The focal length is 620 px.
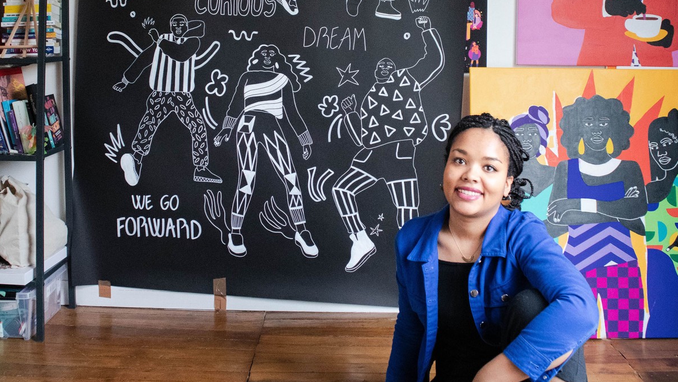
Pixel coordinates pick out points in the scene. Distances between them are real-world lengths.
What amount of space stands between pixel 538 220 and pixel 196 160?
1.64 m

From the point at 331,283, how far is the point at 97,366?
106 cm

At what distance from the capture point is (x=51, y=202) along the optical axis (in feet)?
9.79

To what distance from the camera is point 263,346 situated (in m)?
2.65

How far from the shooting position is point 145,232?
2.93m

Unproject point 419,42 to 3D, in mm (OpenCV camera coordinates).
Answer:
(360, -660, 2737)

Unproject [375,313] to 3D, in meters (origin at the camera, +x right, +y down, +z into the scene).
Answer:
(0.18, 0.59, 2.95)

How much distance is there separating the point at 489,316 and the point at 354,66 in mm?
1405

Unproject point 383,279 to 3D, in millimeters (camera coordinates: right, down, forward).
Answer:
(210, 414, 2890)

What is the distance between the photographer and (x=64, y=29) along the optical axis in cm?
281

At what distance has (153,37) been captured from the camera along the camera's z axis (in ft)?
9.22

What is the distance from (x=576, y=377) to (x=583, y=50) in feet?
5.34

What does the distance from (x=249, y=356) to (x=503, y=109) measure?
1.51 meters

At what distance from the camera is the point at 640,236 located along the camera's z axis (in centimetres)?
267

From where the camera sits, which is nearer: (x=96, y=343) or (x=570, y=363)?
(x=570, y=363)

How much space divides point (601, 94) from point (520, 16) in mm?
491

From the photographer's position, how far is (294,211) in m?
2.87

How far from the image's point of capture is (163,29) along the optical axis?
2804 mm

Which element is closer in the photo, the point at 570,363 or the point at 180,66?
the point at 570,363

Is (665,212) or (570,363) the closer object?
(570,363)

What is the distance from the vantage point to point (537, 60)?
2730mm
